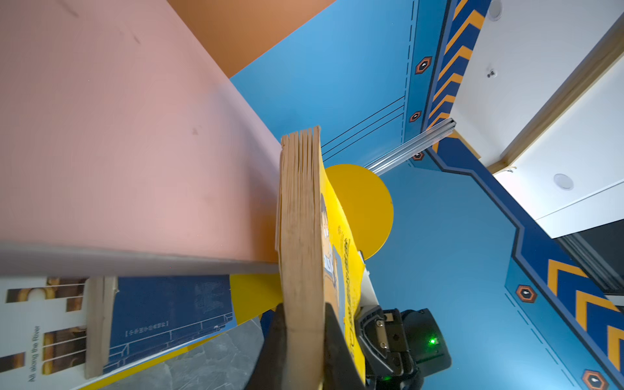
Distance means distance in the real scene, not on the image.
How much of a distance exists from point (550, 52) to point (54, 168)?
2.252 meters

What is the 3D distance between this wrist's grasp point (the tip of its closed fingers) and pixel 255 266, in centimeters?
3.2

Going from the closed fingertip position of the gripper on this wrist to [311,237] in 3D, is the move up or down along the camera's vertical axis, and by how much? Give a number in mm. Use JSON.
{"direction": "up", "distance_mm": 34}

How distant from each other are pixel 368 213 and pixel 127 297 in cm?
38.2

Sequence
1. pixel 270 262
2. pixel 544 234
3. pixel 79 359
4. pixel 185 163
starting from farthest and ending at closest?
pixel 544 234
pixel 79 359
pixel 270 262
pixel 185 163

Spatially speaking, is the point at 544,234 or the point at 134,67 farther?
the point at 544,234

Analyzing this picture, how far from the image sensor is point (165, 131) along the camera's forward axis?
0.277 feet

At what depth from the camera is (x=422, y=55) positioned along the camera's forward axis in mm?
526

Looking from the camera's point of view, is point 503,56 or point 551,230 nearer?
point 503,56

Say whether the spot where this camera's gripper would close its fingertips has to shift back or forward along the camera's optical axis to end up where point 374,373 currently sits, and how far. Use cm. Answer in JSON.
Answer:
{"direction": "forward", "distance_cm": 13.9}

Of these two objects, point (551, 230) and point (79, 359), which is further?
point (551, 230)

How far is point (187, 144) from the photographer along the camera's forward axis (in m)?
0.094

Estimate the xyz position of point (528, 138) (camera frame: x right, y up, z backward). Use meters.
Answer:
(1.833, 0.404, -1.781)

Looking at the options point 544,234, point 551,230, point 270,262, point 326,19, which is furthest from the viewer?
point 551,230

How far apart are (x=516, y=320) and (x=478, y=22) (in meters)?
0.730

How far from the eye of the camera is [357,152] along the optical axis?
768mm

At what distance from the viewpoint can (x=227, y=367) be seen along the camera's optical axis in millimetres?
563

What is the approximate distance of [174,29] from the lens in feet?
0.489

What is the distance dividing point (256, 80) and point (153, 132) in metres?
0.384

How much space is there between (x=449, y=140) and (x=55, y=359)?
1.046 metres

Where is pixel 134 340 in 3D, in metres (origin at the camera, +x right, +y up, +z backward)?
(-0.176, -0.145, -0.227)

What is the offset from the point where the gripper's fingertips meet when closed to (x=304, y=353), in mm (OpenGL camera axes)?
(1, -1, 19)

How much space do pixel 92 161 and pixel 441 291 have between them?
848mm

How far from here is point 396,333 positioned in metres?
0.279

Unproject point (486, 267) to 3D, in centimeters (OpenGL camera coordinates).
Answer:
(55.5, -21.6, -66.4)

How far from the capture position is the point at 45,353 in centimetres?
19.4

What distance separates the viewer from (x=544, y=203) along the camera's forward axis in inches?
77.23
